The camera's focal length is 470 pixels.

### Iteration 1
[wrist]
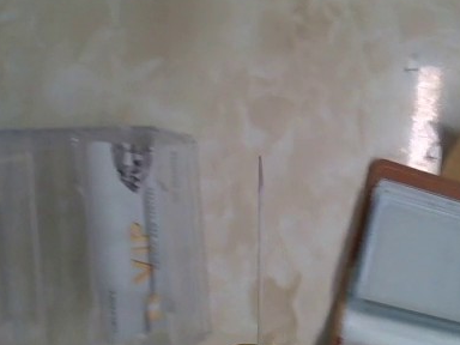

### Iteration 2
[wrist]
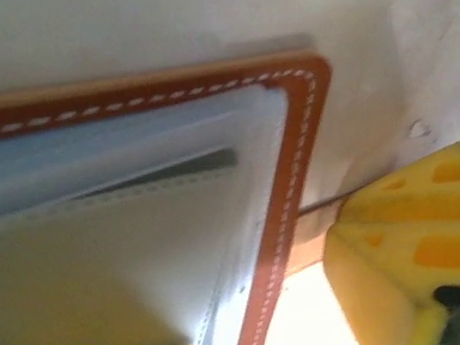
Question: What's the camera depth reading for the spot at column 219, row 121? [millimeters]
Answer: 71 millimeters.

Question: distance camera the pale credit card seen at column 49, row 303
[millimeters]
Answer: 69 millimeters.

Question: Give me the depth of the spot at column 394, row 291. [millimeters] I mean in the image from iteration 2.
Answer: 83 millimeters.

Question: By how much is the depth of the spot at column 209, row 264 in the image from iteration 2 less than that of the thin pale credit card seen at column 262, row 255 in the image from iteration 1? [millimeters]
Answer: 163 millimeters.

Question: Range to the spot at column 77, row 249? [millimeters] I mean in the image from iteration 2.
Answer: 67 millimeters.

